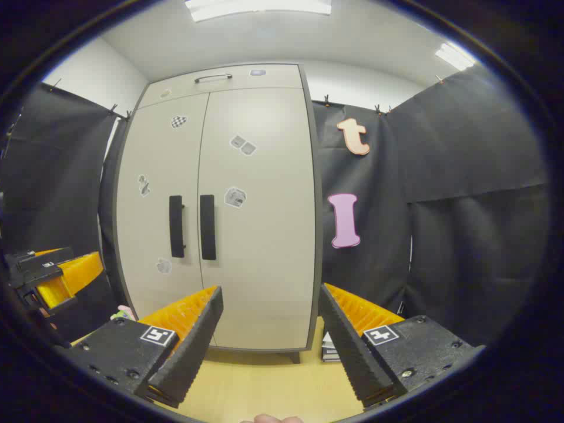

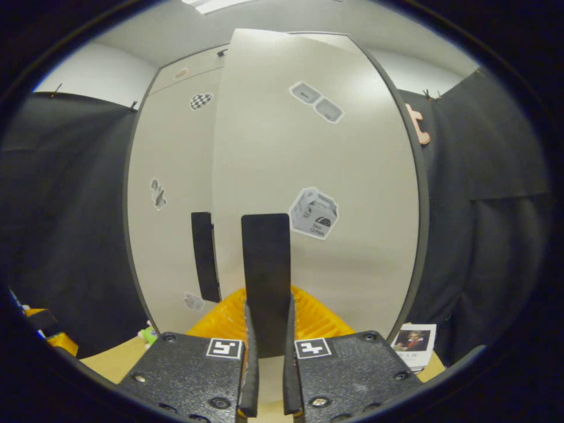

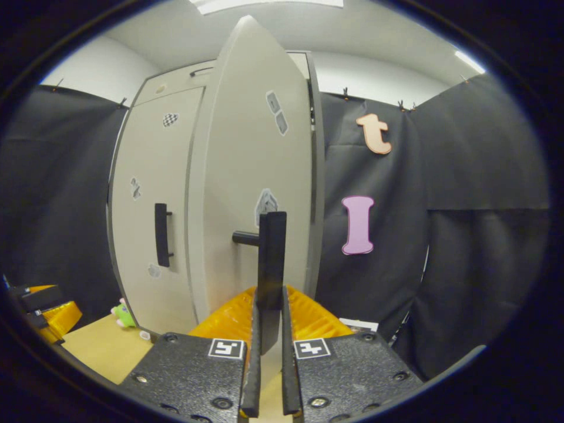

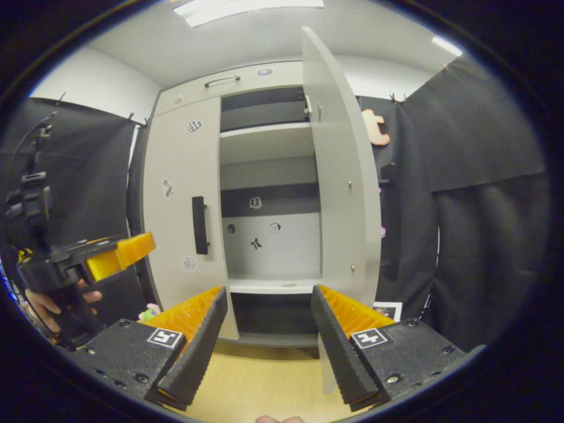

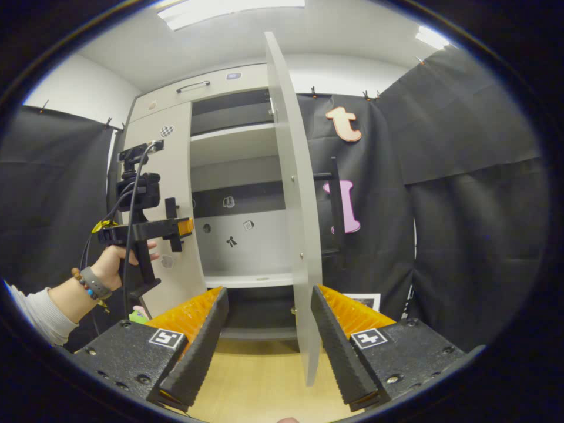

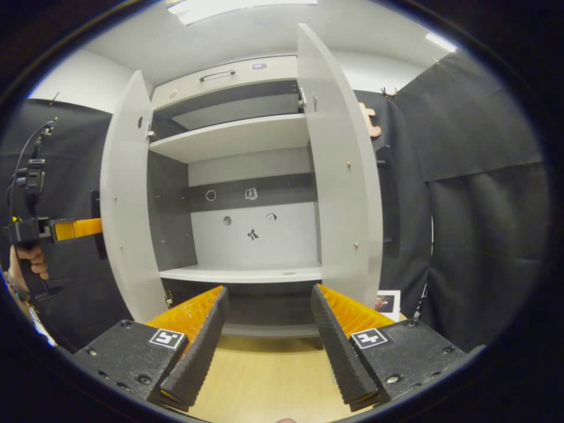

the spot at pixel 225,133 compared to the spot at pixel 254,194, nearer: The spot at pixel 225,133
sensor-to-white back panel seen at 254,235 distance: 71.4cm
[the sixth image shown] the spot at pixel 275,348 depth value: 49.0cm
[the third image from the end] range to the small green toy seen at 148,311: 56.3cm
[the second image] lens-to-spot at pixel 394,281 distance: 18.6cm
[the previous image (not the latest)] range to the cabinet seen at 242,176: 69.7cm
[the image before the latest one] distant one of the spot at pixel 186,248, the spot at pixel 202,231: The spot at pixel 202,231
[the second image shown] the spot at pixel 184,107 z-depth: 26.9cm
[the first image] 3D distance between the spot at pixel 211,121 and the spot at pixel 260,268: 41.1cm
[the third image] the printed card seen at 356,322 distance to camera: 58.0cm
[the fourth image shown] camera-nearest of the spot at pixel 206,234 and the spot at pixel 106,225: The spot at pixel 206,234
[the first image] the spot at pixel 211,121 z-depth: 39.0cm
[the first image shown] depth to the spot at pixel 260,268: 38.8cm
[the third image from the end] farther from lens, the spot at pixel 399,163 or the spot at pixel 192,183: The spot at pixel 399,163
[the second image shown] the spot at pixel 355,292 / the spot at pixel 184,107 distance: 42.9cm
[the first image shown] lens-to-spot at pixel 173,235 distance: 34.1cm
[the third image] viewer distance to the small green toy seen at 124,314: 45.4cm
